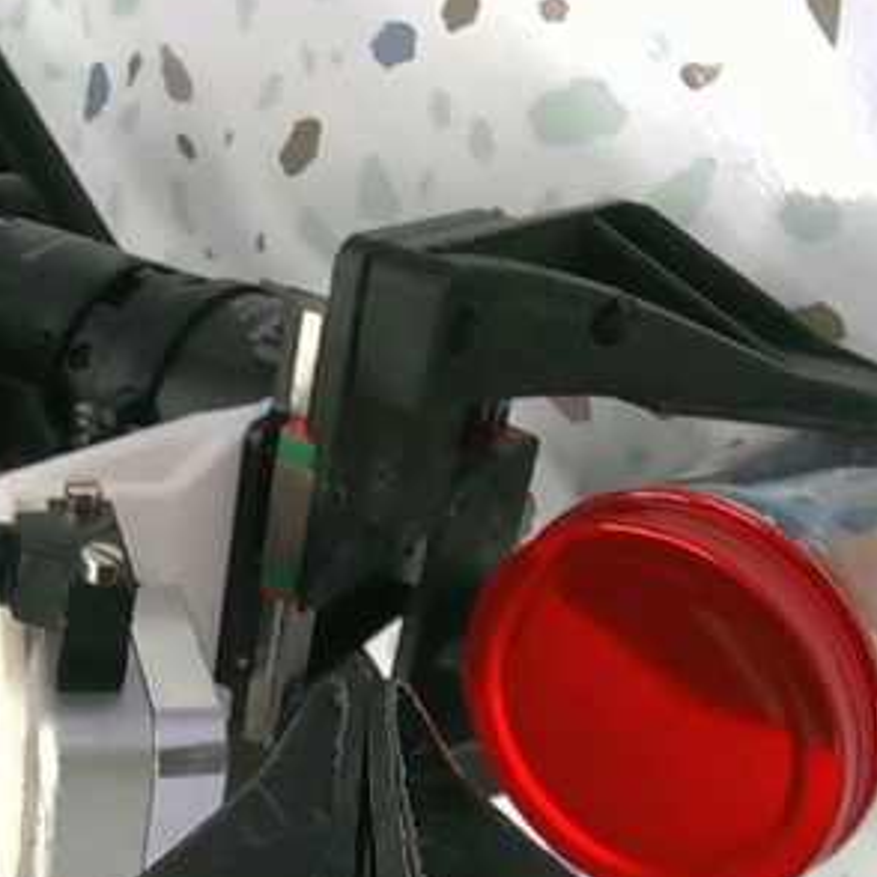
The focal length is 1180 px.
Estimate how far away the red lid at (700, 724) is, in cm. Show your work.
True size ≈ 6.1 cm
Opposite edges: (546, 529), (812, 867)
Size in pixels = √((812 − 546)² + (867 − 529)²) = 430 px
Distance = focal length × true size ÷ size in pixels = 1180 × 6.1 ÷ 430 = 16.7 cm
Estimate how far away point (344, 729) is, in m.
0.121
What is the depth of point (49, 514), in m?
0.153
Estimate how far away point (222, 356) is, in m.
0.222
